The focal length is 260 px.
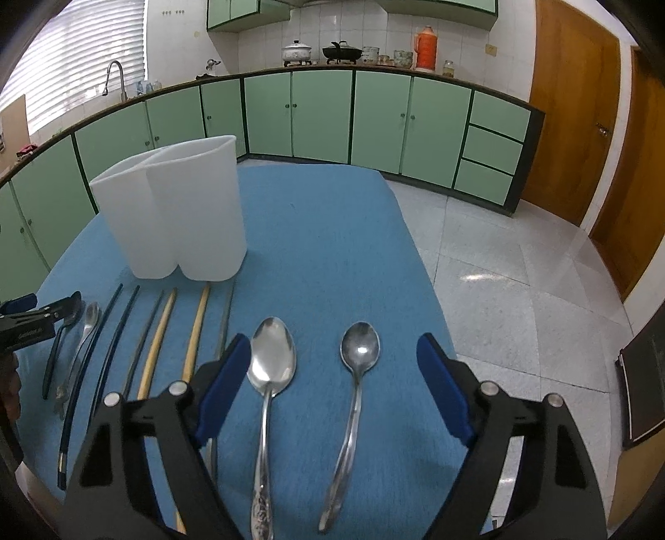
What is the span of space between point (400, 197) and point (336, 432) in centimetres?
149.9

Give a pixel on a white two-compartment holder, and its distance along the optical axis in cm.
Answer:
[179,216], 17.3 cm

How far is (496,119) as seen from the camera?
1.060 meters

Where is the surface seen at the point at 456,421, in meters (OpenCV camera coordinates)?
(0.039, 0.048, 0.064)

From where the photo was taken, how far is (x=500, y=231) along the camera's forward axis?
1.269m

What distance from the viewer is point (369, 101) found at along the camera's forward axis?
133.8cm

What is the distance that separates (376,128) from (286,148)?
74.9 centimetres

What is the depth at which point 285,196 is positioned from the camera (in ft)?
1.142

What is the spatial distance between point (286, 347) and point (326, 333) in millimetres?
37

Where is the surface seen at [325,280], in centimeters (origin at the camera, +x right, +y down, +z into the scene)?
(-0.9, 0.8, 23.1)

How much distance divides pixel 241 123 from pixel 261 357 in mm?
2169

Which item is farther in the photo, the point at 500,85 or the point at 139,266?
the point at 500,85

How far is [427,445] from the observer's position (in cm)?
12.7

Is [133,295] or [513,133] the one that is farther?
[513,133]

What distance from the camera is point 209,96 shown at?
1.325 m

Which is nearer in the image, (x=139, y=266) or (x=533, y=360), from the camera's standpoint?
(x=139, y=266)

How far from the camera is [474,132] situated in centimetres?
118.1

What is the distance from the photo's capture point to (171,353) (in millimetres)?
165
